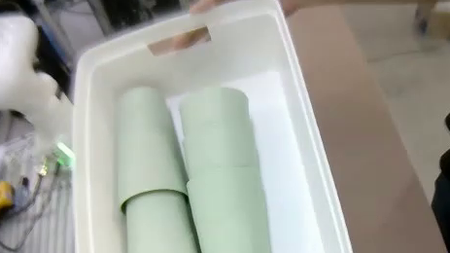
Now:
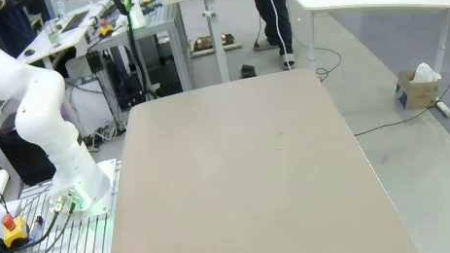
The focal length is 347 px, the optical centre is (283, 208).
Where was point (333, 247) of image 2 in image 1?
[358, 243]
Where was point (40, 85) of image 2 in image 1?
[5, 41]
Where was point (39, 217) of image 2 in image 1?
[24, 178]
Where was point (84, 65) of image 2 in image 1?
out of view
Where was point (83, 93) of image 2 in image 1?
[72, 16]
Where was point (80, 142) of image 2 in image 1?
[59, 94]
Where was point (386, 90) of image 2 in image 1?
[405, 15]
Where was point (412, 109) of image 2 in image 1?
[431, 39]
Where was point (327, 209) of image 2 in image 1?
[352, 192]
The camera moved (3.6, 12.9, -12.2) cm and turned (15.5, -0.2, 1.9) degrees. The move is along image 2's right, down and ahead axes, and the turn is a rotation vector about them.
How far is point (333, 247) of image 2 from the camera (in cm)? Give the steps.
In image 1: (358, 243)
Lens distortion: small
Corrected for the turn = (358, 243) rotated by (-15.5, 0.2, -1.9) degrees = (367, 340)
Parallax in y = 340 - 247 = 93 px
Pixels from centre = 340 - 208 = 132 px
Depth = (focal length * move down - pixels from centre * move ahead) / parallax = (347 * 12.9 - 132 * (-12.2)) / 93 = (4476.3 - (-1610.4)) / 93 = 6086.7 / 93 = 65.4 cm
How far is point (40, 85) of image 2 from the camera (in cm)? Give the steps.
In image 1: (5, 41)
Lens distortion: too large to triangulate
Depth ≈ 69.7 cm
